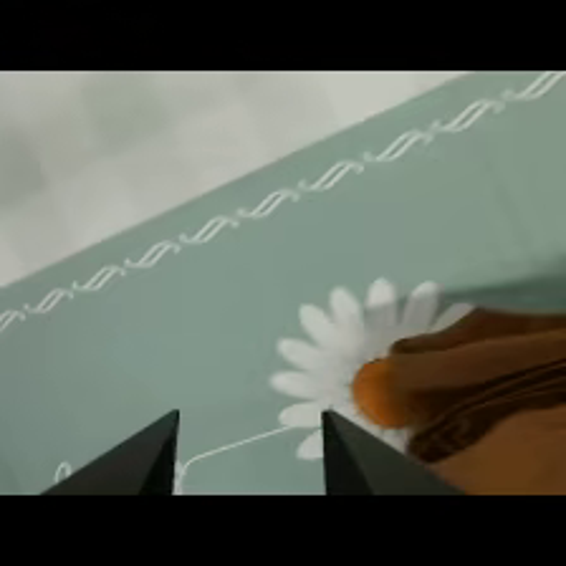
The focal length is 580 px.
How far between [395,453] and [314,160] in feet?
0.61

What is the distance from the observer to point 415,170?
0.29 m

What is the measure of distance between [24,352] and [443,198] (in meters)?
0.26

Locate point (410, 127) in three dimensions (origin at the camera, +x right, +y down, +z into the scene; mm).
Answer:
(82, -93, 289)

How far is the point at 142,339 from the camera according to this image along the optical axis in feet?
1.11

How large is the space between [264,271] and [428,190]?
0.09 m

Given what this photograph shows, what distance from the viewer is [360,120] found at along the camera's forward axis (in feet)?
0.97

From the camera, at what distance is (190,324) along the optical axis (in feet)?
1.09

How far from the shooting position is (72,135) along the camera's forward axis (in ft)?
1.08

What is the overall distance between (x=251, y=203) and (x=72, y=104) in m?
0.12

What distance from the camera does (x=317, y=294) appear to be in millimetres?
313

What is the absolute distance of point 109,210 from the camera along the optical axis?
0.33m

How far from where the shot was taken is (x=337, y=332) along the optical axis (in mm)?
312

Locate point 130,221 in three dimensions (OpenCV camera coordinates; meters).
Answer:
(-0.066, -0.054, 0.333)

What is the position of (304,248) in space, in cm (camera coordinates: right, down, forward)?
(3.1, -3.5, 31.0)

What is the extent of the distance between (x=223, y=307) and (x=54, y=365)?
0.376 ft

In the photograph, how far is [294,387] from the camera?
1.056 ft

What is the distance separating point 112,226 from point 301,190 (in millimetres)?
112
